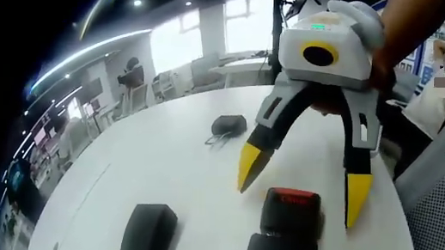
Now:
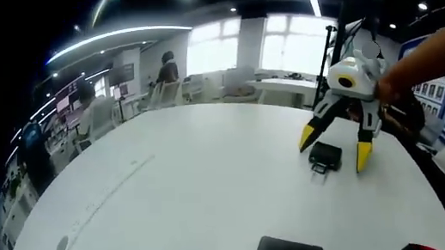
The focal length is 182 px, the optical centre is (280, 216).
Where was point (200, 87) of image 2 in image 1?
[170, 83]
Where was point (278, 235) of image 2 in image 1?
[165, 203]
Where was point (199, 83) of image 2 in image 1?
[168, 80]
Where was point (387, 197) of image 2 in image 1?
[286, 149]
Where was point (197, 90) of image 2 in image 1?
[168, 87]
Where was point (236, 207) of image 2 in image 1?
[147, 189]
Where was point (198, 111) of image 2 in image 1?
[151, 113]
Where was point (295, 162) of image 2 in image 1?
[204, 140]
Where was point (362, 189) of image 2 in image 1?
hidden
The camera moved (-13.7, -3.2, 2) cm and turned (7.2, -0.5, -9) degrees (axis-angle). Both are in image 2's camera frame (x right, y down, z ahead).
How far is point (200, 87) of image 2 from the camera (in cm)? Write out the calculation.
In image 1: (170, 83)
Lens distortion: too large to triangulate
Depth ≈ 285.7 cm
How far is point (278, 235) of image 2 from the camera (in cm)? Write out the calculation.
In image 1: (165, 203)
Lens distortion: too large to triangulate
Depth ≈ 17.7 cm
